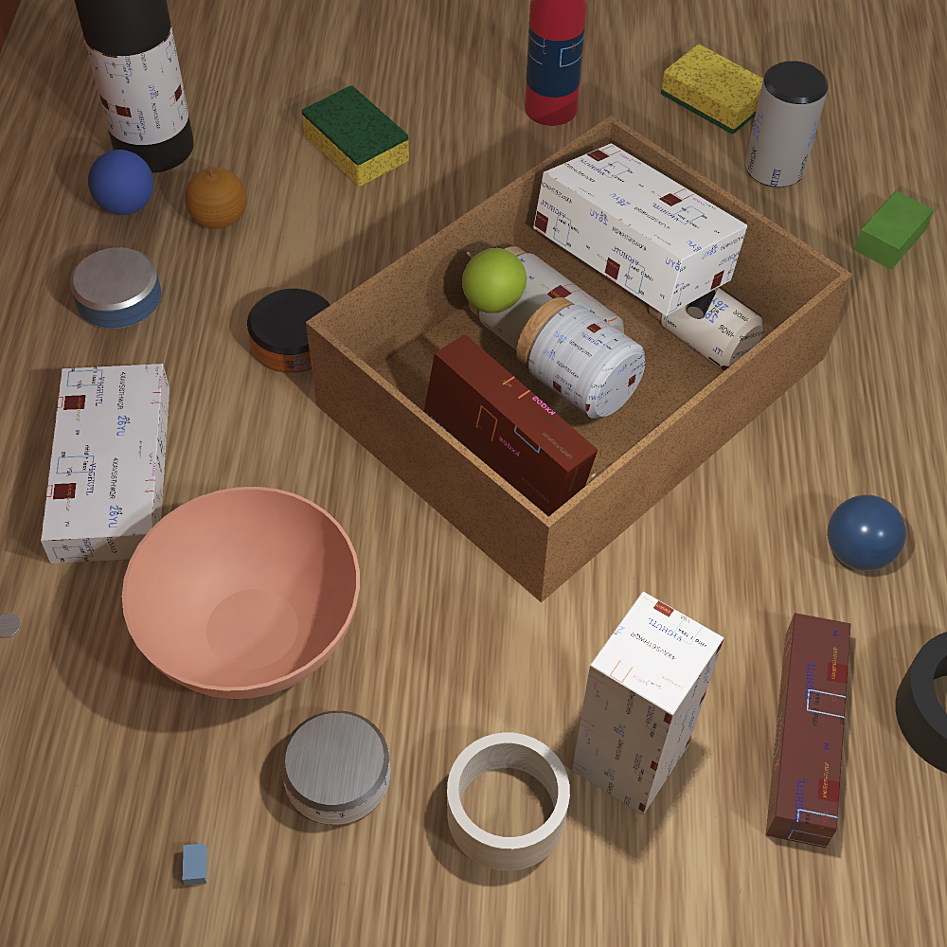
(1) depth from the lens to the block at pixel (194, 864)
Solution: about 3.5ft
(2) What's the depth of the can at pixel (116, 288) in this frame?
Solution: about 4.5ft
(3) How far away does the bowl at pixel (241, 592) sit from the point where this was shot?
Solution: about 4.0ft
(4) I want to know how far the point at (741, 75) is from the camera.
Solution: about 5.2ft
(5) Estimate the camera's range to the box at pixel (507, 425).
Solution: about 3.9ft
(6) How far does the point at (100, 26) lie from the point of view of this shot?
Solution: about 4.5ft
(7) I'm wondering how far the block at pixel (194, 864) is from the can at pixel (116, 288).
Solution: about 1.9ft
